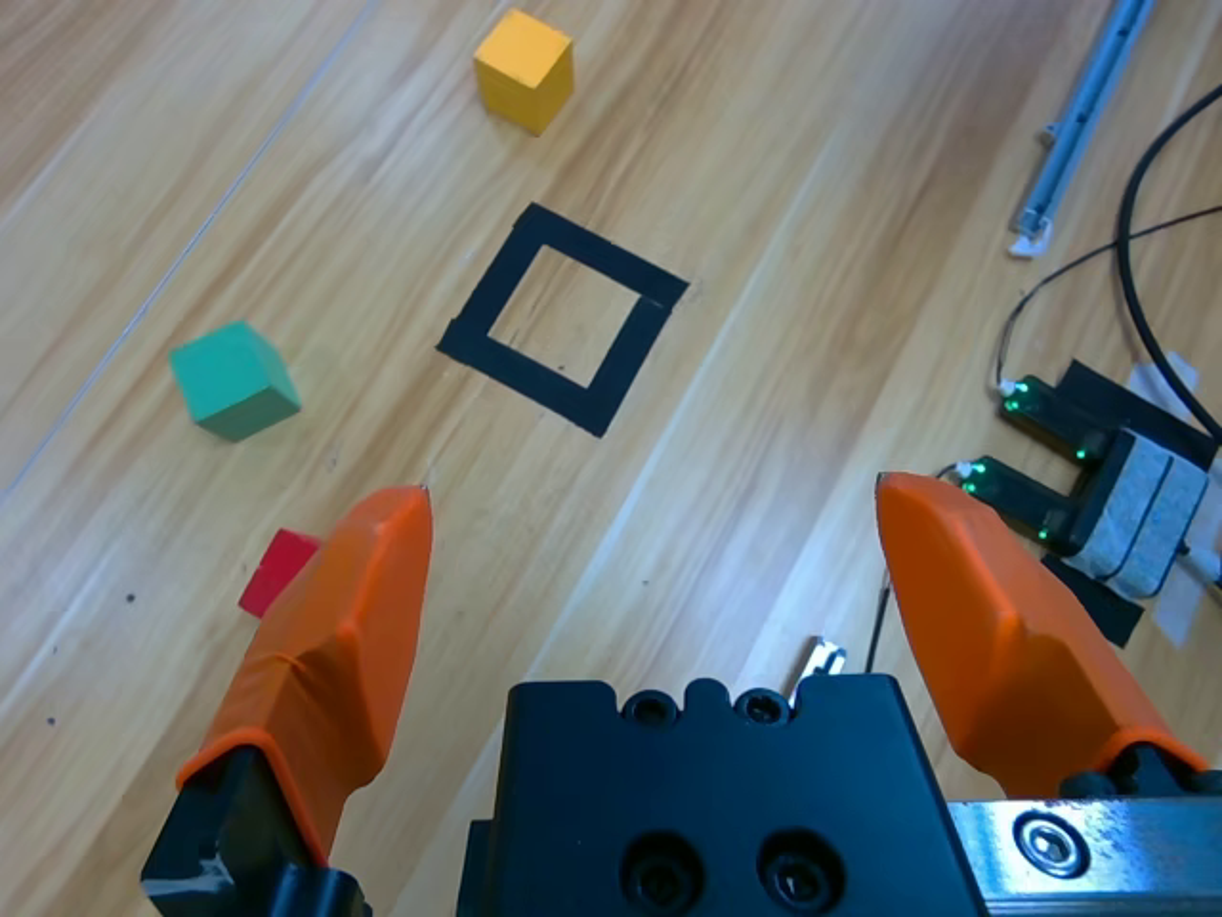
Query: Is the teal-green cube at column 231, row 373 small enough across to fit a 3 inches opening? Write 1 for yes and 0 for no.
Result: 1
Query: How wide must the gripper open to fit around the black tape square? A rough figure will do.
Result: 4 inches.
Query: Give the 3D distance separating the teal-green cube at column 231, row 373 and the yellow cube at column 524, row 62. A rough figure will do.
Result: 9 inches.
Query: Estimate depth: the yellow cube at column 524, row 62. A rough figure will do.
Result: 16 inches.
